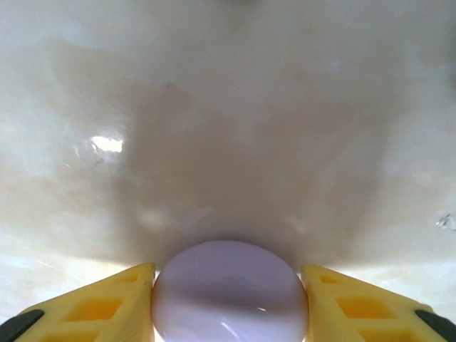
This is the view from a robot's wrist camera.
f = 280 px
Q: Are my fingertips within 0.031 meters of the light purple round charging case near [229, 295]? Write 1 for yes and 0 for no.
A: 1
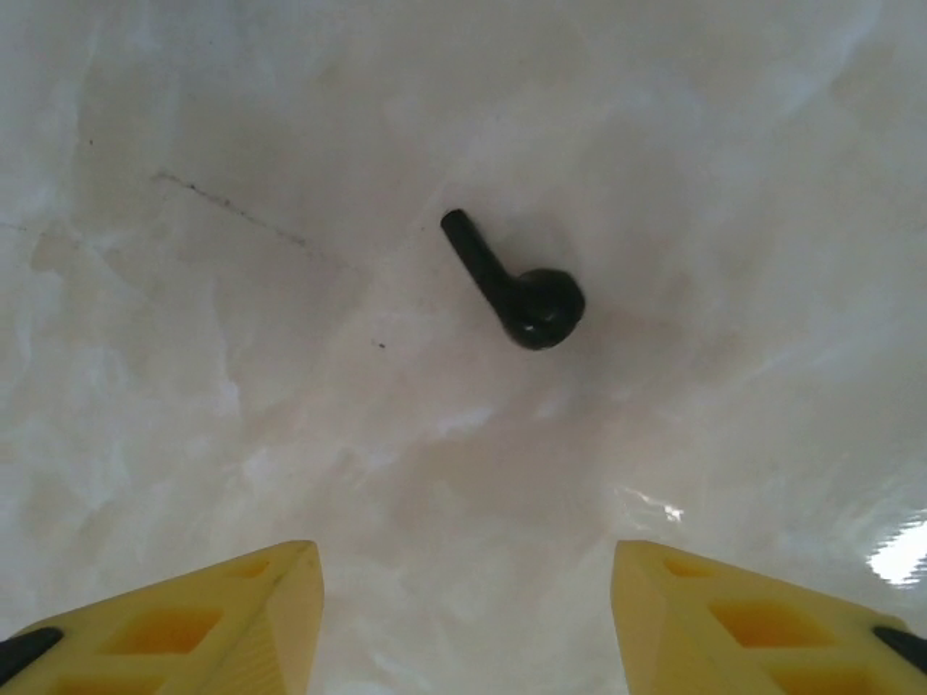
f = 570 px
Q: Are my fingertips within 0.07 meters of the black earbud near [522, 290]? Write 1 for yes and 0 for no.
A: 1
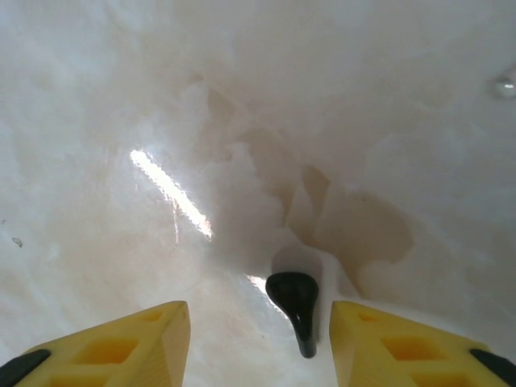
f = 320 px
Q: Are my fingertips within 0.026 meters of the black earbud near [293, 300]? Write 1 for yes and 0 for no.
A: 1
